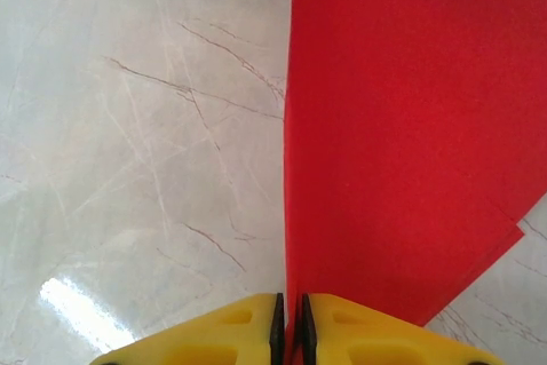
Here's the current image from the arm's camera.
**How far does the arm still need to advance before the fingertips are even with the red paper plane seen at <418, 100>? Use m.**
The red paper plane seen at <418, 100> is 0.03 m ahead.

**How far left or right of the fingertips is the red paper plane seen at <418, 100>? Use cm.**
For the red paper plane seen at <418, 100>: 3 cm right.

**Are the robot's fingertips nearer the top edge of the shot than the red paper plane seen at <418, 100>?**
No.

